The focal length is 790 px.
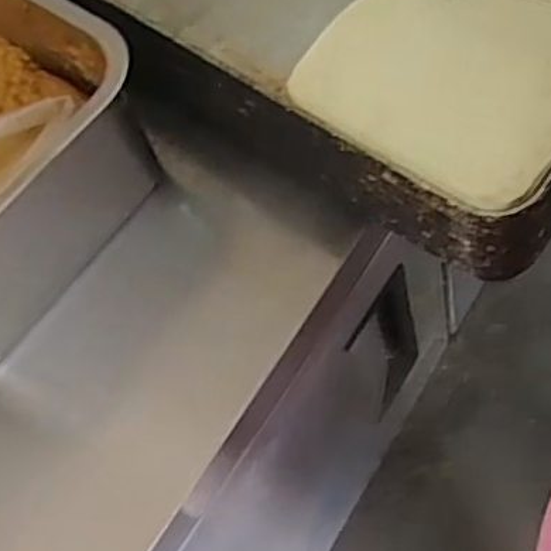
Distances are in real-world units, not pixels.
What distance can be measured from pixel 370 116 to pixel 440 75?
0.204 feet

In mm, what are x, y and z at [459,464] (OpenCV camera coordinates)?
(309, 308, 1347)

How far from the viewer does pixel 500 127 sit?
51.8 centimetres

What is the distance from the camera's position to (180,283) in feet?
2.33

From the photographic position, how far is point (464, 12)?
0.56 meters

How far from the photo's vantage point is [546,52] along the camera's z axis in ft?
1.76

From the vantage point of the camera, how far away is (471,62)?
1.787 ft

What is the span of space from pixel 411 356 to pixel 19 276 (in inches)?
21.92

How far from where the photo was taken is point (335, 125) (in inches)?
20.99

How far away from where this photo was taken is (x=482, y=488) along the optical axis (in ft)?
4.39

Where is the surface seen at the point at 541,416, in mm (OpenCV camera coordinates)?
(450, 236, 1334)

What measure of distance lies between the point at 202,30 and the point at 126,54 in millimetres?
81

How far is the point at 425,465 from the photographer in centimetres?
135.0

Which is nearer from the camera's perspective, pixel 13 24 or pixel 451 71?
pixel 451 71

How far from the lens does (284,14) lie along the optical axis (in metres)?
0.60

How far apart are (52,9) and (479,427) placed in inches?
40.26

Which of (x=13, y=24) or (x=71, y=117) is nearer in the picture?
(x=71, y=117)

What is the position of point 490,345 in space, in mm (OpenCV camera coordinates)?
(371, 120, 1355)

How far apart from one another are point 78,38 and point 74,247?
158 mm

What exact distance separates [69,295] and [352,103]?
27.7cm
